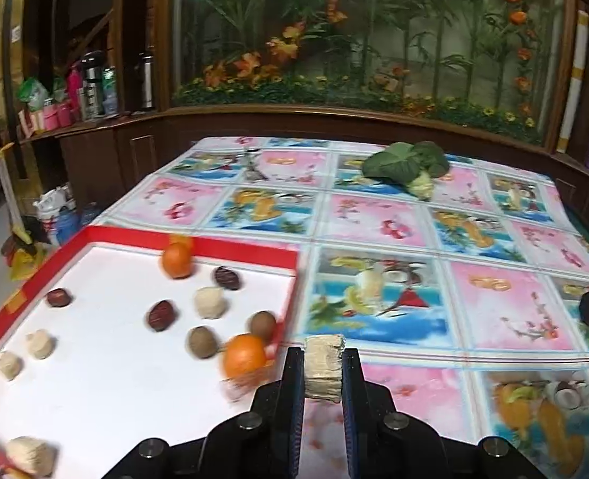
Prompt: Estimate how far the spot at pixel (x=237, y=288) lies from the red-rimmed white tray at pixel (x=114, y=381) in the physical scene. Report lengths in centimetres. Round it. Return JSON.
Response: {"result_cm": 13}

Prompt: how far away is the red-rimmed white tray at pixel (x=114, y=381) from the camera in this shot
Report lengths in centimetres. Round it. Return JSON.
Response: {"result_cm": 18}

Prompt: Checking: how far is the leafy green vegetable at pixel (x=406, y=166) from my camera right now, in centimetres? Round it. Return JSON.
Response: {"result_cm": 46}

Prompt: Estimate how far the fruit-print tablecloth at pixel (x=485, y=301) lies from the spot at pixel (x=494, y=143) in the physical scene. Report lengths in centimetres. Round it. Return JSON.
Response: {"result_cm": 112}

